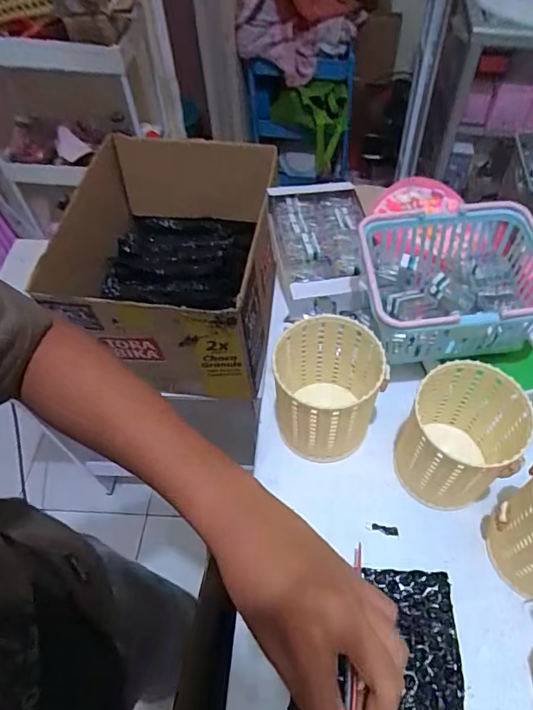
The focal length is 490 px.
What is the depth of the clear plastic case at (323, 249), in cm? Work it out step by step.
Endpoints: (316, 184), (316, 311)
Real size ≈ 13.9 cm
Size in pixels = 311 − 184 = 127 px
Depth = focal length × real size / size in pixels = 490 × 13.9 / 127 = 53.6 cm
